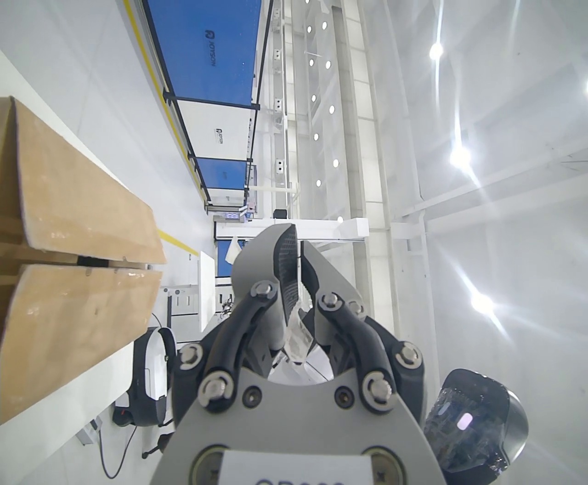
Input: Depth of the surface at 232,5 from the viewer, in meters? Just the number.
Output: 1.645
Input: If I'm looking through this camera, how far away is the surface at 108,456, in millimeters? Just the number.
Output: 1286
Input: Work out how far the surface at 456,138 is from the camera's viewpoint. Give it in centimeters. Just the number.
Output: 427.3
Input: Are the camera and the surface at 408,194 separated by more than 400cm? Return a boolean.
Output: True
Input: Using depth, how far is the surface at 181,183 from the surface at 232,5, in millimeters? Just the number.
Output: 2401
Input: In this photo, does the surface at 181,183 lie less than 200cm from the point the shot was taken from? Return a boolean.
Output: False
